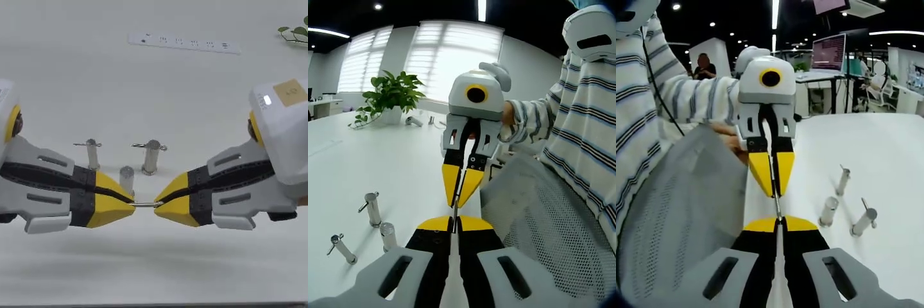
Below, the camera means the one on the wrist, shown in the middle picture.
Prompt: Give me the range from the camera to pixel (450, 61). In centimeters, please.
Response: About 205.1cm.

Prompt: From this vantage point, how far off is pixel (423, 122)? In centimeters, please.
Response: About 104.4cm.

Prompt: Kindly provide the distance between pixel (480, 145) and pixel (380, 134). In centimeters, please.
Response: About 58.0cm.

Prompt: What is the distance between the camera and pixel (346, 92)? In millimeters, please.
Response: About 2301mm.

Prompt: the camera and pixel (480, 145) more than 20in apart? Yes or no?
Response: No.

